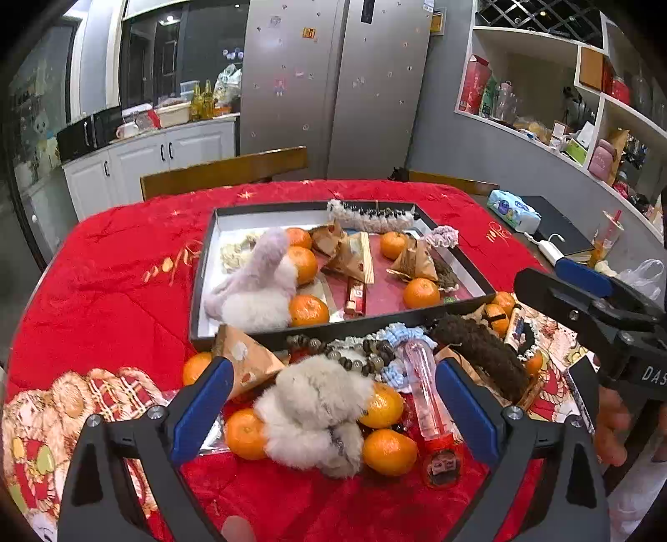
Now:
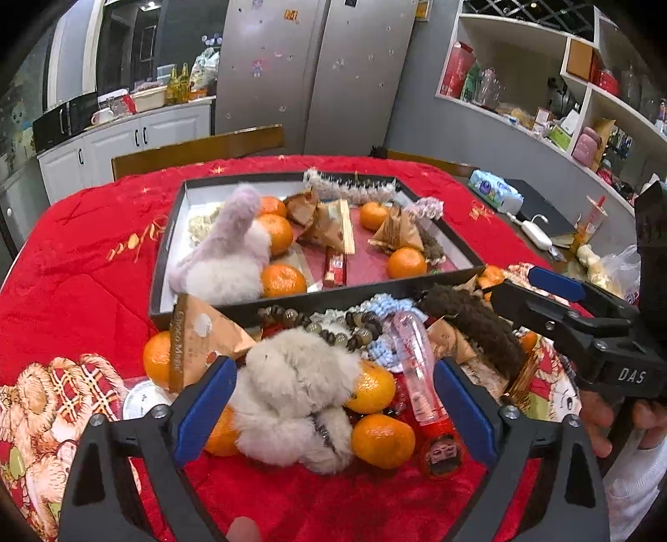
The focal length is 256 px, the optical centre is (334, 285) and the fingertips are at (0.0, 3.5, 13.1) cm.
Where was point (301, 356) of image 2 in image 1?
[323, 380]
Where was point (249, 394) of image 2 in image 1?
[279, 409]
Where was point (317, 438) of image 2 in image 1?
[333, 447]
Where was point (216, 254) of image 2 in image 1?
[250, 288]
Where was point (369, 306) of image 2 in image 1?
[384, 334]
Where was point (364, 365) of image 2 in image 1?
[376, 387]
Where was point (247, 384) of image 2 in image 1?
[277, 401]
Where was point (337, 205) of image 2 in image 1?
[358, 238]
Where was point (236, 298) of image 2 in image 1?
[267, 327]
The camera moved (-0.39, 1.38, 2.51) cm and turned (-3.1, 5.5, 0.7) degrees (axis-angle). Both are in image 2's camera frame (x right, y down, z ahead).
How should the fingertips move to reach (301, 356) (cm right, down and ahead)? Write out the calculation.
In image 1: (323, 380)
Lens distortion: too large to triangulate
Estimated depth ≈ 12.5 cm
Right of the camera = (x - centre x) * depth / focal length = (301 - 334) * 12.5 / 256 = -1.6 cm
Down from the camera = (y - centre y) * depth / focal length = (356 - 285) * 12.5 / 256 = 3.5 cm
From the fingertips = (right, down, depth) - fingertips = (-1.6, 3.5, 12.5) - (0.0, 3.5, 13.1) = (-1.6, 0.0, -0.6) cm
Would closing now pinch that exact spot? yes
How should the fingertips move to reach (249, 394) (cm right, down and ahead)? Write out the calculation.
In image 1: (279, 409)
Lens distortion: too large to triangulate
Estimated depth ≈ 11.1 cm
Right of the camera ≈ -4.1 cm
Down from the camera ≈ 5.3 cm
From the fingertips = (right, down, depth) - fingertips = (-4.1, 5.3, 11.1) - (0.0, 3.5, 13.1) = (-4.1, 1.8, -2.0) cm
Would closing now pinch that exact spot? maybe
